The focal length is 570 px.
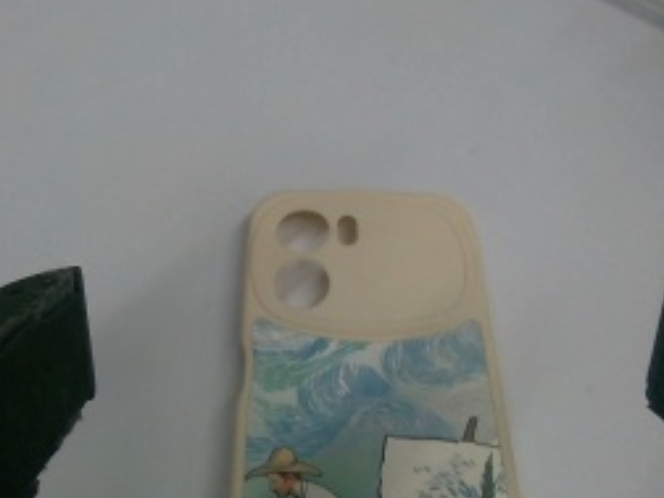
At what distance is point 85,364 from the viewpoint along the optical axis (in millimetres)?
85

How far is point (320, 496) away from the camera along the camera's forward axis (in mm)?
159

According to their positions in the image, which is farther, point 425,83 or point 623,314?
point 425,83

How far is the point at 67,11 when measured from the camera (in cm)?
27.6

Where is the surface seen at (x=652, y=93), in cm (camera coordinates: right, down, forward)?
(15.1, -7.4, 27.3)

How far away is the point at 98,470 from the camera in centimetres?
17.0

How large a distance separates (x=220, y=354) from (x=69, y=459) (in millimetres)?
55

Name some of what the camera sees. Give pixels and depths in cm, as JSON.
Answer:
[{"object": "phone case", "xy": [362, 370], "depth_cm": 18.1}]

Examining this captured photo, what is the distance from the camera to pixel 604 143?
0.831ft

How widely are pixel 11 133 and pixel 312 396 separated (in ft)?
0.555

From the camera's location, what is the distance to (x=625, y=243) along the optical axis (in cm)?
22.6

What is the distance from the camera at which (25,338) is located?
7.1 cm

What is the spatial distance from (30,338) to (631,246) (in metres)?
0.219

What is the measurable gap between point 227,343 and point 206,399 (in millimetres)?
20

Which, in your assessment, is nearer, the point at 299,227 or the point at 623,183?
the point at 299,227

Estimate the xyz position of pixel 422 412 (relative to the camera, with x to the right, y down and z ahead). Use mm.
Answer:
(28, 50, 175)

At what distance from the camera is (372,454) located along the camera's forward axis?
0.168 m

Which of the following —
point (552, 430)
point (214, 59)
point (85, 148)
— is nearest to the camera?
point (552, 430)
